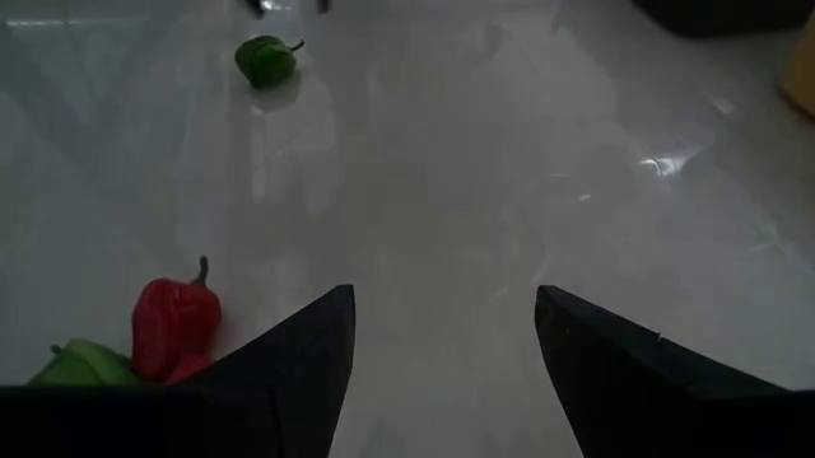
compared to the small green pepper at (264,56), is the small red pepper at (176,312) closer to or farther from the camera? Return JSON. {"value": "closer"}
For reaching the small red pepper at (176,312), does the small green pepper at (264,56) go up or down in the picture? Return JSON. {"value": "down"}
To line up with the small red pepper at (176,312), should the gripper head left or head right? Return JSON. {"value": "left"}
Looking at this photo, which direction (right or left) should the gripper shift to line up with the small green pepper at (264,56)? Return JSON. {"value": "left"}
